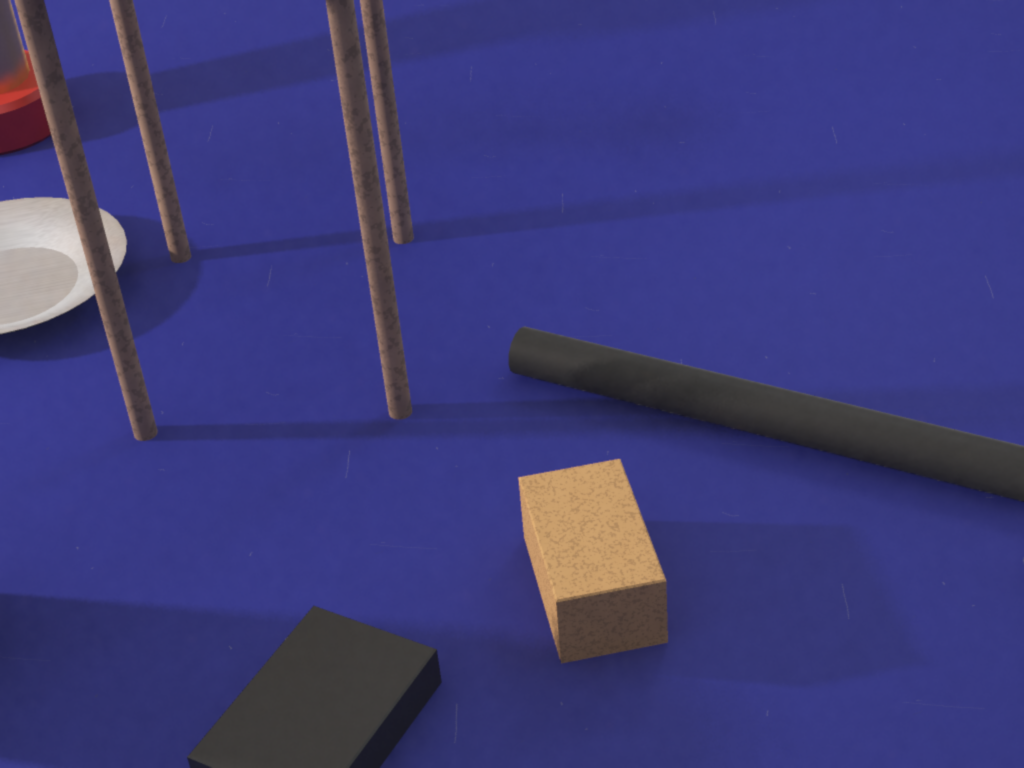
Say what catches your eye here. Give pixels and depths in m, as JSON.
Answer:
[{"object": "box", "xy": [593, 561], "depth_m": 0.727}]

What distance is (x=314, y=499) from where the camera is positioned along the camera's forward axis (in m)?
0.83

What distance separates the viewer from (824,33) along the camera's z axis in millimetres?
1166

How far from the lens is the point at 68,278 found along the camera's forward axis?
3.250 ft

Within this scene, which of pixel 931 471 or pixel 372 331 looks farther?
pixel 372 331

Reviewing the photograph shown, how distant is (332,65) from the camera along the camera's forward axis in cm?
118.3

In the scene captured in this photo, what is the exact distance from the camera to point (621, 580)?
716 millimetres

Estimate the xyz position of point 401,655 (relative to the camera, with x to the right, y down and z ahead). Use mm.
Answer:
(-46, 113, 715)

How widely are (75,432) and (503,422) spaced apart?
0.22 metres

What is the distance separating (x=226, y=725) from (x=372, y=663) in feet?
0.21

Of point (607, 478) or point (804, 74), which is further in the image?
point (804, 74)

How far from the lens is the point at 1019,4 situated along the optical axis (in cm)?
117.8

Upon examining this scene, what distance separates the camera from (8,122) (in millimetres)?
1103

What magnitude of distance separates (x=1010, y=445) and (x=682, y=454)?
0.15 m

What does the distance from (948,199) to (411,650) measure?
0.46m

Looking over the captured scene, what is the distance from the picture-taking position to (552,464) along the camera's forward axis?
0.84 meters

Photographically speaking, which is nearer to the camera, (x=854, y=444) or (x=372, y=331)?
(x=854, y=444)

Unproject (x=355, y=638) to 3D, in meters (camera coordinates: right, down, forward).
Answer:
(-0.066, 0.107, 0.724)
